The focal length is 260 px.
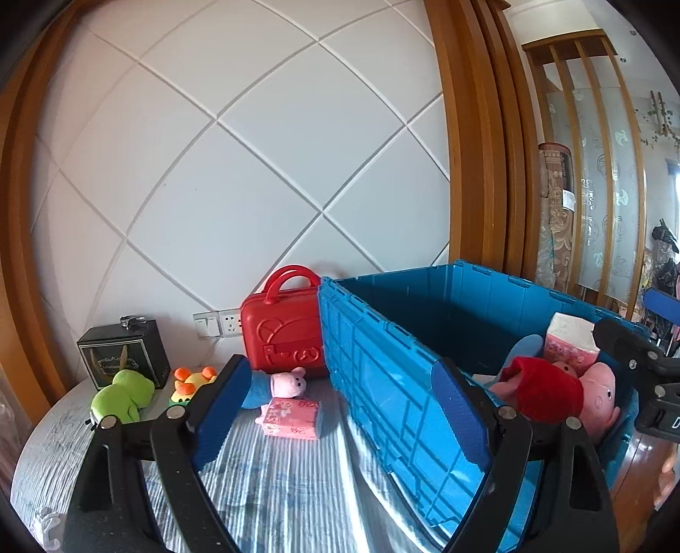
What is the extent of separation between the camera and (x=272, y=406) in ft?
1.712

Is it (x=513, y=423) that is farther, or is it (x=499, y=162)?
(x=499, y=162)

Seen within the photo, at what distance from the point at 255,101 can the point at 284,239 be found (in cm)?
43.0

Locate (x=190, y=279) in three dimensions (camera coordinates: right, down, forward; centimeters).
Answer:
(-42.8, -2.3, 66.4)

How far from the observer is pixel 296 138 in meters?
0.652

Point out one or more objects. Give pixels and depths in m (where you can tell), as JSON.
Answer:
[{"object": "orange-and-yellow plush", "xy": [191, 383], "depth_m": 0.505}, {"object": "striped tablecloth", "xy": [276, 489], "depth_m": 0.358}, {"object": "small pig plush", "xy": [289, 383], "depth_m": 0.547}, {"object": "black box", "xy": [123, 357], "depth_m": 0.521}, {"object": "green frog plush", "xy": [123, 396]}, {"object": "red carry case", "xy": [281, 336], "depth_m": 0.616}]

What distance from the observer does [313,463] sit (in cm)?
42.5

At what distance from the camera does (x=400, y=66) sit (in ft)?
2.161

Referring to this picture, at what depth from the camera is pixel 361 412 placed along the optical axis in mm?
395

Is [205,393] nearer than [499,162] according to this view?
Yes

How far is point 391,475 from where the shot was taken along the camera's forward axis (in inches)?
14.82

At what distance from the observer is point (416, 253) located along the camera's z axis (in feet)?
2.893

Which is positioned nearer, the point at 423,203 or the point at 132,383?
the point at 132,383

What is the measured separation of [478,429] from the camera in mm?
67

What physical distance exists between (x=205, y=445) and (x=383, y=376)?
27.1 centimetres

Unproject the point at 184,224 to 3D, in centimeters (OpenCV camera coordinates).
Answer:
(-42.9, -17.4, 61.8)

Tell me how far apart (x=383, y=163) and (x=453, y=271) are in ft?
1.303

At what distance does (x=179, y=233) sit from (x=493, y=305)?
0.851m
